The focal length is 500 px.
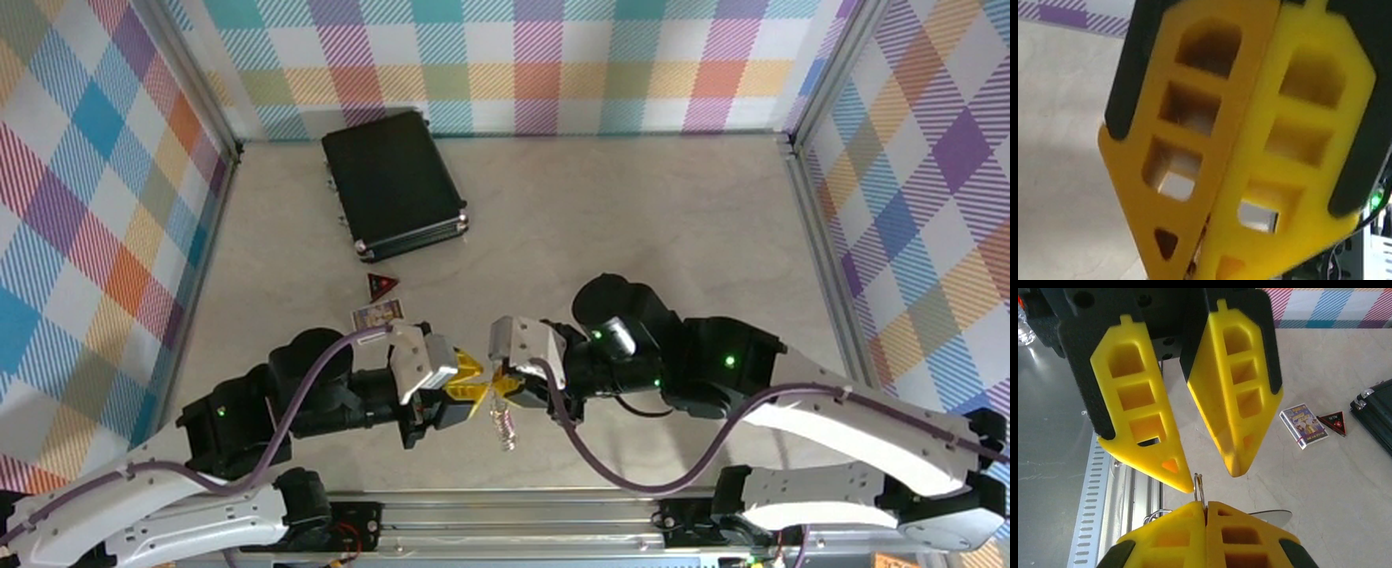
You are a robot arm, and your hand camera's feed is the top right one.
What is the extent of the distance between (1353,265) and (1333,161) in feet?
1.364

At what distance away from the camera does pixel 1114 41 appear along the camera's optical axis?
734 millimetres

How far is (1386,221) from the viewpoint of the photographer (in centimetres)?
53.9

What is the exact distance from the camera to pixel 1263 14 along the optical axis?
0.090 m

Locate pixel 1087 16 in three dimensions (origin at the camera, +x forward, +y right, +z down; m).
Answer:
(0.826, -0.199, -0.208)

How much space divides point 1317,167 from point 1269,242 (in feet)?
0.053

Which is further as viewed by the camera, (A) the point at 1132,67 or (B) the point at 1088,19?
(B) the point at 1088,19

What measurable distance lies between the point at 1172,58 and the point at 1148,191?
0.083 ft

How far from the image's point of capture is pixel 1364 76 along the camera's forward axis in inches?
3.50

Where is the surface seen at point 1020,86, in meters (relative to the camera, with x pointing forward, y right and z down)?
(0.630, -0.241, -0.070)

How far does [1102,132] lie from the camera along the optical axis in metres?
0.095

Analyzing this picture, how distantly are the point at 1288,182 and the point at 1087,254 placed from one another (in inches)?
15.65

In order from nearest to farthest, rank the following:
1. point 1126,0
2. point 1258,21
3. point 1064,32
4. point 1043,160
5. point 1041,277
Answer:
point 1258,21
point 1041,277
point 1043,160
point 1064,32
point 1126,0

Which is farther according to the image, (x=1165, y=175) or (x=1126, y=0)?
(x=1126, y=0)

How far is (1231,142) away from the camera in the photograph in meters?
0.092

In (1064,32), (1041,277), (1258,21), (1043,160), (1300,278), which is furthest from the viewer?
(1064,32)

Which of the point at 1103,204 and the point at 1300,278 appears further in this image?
the point at 1103,204

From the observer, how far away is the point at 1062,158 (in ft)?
1.781

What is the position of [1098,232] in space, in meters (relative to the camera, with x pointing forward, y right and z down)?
(0.475, -0.104, 0.090)

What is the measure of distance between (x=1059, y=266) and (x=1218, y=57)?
1.282ft

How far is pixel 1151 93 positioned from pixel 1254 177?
2.4cm

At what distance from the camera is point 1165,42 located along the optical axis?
9.2 centimetres

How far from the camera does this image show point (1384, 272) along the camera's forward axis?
1.588 ft
